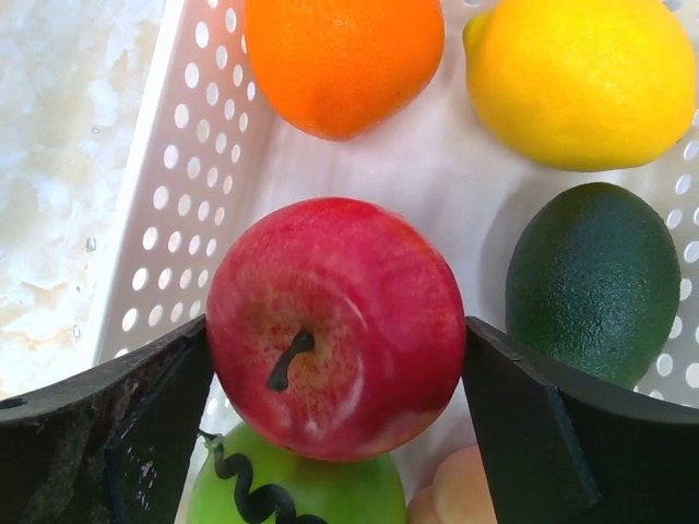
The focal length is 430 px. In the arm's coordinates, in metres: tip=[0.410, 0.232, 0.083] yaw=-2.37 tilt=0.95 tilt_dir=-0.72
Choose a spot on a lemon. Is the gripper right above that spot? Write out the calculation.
Lemon: pixel (581, 84)
Going straight down, the gripper lands at: (338, 323)
Gap right in the picture ≈ 0.082 m
Gap up in the picture ≈ 0.080 m
Picture right, in the arm's axes = (cos(yaw), sin(yaw)) = (cos(-2.37), sin(-2.37)) = (-0.717, -0.697)
Picture up, in the arm's axes = (-sin(yaw), cos(yaw)) = (0.697, -0.717)
Move = gap right · picture right + gap up · picture up = 0.082 · (-0.717, -0.697) + 0.080 · (0.697, -0.717) = (-0.003, -0.115) m
Target = tip + move = (0.410, 0.232) + (-0.003, -0.115) = (0.407, 0.117) m
Length of the move = √((-0.003)² + (-0.115)²) = 0.115 m
Lined up (within 0.02 m)? 0.115 ≥ 0.02, so no
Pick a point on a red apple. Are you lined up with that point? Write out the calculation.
Red apple: pixel (335, 322)
Going straight down, the gripper lands at: (338, 323)
Gap right in the picture ≈ 0.005 m
Gap up in the picture ≈ 0.004 m
Picture right, in the arm's axes = (cos(yaw), sin(yaw)) = (cos(-2.37), sin(-2.37)) = (-0.717, -0.697)
Picture up, in the arm's axes = (-sin(yaw), cos(yaw)) = (0.697, -0.717)
Move = gap right · picture right + gap up · picture up = 0.005 · (-0.717, -0.697) + 0.004 · (0.697, -0.717) = (-0.001, -0.006) m
Target = tip + move = (0.410, 0.232) + (-0.001, -0.006) = (0.409, 0.226) m
Length of the move = √((-0.001)² + (-0.006)²) = 0.006 m
Lined up (within 0.02 m)? 0.006 < 0.02, so yes
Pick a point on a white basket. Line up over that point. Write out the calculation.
White basket: pixel (214, 161)
Going straight down, the gripper lands at: (338, 323)
Gap right in the picture ≈ -0.055 m
Gap up in the picture ≈ 0.066 m
Picture right, in the arm's axes = (cos(yaw), sin(yaw)) = (cos(-2.37), sin(-2.37)) = (-0.717, -0.697)
Picture up, in the arm's axes = (-sin(yaw), cos(yaw)) = (0.697, -0.717)
Move = gap right · picture right + gap up · picture up = -0.055 · (-0.717, -0.697) + 0.066 · (0.697, -0.717) = (0.085, -0.009) m
Target = tip + move = (0.410, 0.232) + (0.085, -0.009) = (0.495, 0.223) m
Length of the move = √(0.085² + (-0.009)²) = 0.085 m
Lined up before moving (within 0.02 m)? 0.085 ≥ 0.02, so no
